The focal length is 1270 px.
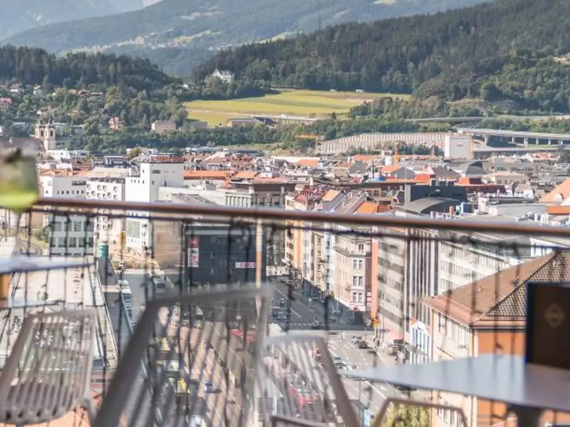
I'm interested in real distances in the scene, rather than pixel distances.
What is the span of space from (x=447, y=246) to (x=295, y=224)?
0.54m

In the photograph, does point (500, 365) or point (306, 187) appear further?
point (306, 187)

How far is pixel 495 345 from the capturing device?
3.56 meters

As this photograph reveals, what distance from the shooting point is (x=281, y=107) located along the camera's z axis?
31.4m

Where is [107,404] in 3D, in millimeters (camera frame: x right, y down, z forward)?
(-343, 369, 2440)

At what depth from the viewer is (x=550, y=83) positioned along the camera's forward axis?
1270 inches

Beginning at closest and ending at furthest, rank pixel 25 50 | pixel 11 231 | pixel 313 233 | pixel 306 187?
pixel 313 233
pixel 11 231
pixel 306 187
pixel 25 50

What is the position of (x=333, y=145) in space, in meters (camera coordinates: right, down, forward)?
(1.19, -1.67, 31.08)

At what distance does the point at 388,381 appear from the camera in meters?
2.97

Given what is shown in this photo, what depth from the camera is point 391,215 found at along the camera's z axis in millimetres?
4340

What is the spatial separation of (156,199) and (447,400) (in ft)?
7.16

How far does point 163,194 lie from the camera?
37.6 ft

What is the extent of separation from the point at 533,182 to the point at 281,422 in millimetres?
26187

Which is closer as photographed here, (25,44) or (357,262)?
(357,262)

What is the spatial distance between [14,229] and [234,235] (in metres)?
1.39

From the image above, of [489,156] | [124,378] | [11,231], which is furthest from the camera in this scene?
[489,156]

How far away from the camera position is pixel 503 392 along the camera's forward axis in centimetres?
283

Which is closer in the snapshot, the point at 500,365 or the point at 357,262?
the point at 500,365

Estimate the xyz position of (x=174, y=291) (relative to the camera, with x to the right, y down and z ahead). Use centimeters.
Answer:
(-23, 16, 257)

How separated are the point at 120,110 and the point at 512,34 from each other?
11.9 meters

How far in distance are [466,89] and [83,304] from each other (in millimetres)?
28546

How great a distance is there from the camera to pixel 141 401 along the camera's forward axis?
8.46 ft

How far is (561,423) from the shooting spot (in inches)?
189
